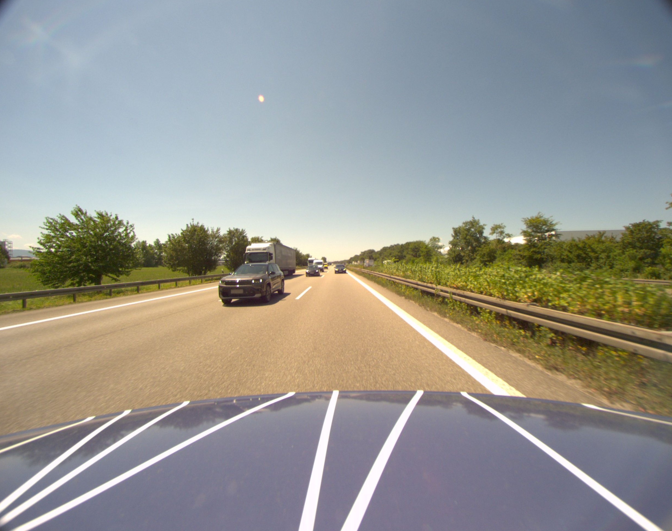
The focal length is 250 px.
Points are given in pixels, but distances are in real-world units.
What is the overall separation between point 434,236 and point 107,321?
72.3 meters

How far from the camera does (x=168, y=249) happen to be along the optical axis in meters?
28.3

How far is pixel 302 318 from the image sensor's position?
301 inches

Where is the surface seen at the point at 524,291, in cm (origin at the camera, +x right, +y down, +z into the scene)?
(365, 50, 481)

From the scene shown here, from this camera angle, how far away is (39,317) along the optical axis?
920 centimetres

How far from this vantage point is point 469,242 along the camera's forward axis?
49804 mm

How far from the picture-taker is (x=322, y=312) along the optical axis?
849cm

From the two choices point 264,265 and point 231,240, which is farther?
point 231,240

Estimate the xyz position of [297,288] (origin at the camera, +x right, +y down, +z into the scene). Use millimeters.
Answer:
(-2575, 1566, 16515)

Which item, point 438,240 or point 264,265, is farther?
point 438,240

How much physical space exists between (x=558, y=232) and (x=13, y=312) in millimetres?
46414

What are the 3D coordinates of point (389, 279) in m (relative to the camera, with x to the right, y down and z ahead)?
(3.47, 0.93, 16.21)

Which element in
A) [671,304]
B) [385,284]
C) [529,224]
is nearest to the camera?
[671,304]

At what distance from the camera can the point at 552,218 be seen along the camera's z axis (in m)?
31.7

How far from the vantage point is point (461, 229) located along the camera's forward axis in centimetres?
5174

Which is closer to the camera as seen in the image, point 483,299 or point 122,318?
point 483,299

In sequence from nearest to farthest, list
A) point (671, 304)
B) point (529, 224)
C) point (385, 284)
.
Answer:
1. point (671, 304)
2. point (385, 284)
3. point (529, 224)

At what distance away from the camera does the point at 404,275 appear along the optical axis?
1300 cm

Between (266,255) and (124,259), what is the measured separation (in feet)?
36.7

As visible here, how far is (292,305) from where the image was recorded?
10050mm

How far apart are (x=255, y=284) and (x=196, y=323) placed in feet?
8.83

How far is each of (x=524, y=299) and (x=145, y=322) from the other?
1009 cm

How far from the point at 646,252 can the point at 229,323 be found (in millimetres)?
75089
